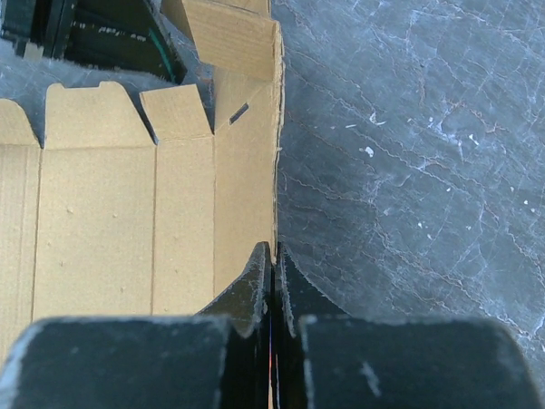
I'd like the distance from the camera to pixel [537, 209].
24.8 cm

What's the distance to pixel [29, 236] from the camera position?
25.8 cm

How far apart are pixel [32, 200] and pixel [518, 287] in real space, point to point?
35.6 cm

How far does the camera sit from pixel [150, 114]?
24.9 cm

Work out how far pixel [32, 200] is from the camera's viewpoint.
26.1 cm

